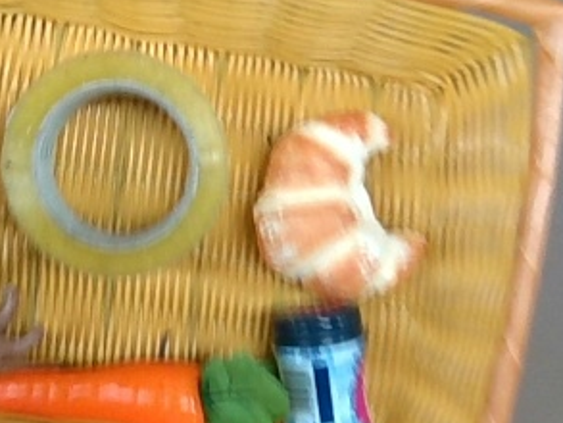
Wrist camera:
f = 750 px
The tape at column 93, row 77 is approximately 0.114 metres in width.
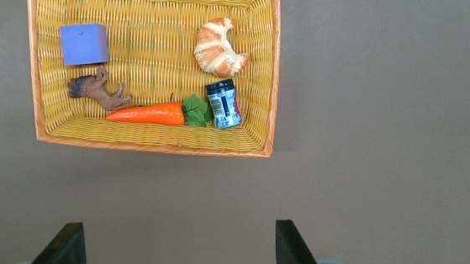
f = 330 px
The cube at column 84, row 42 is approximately 0.072 metres in width.
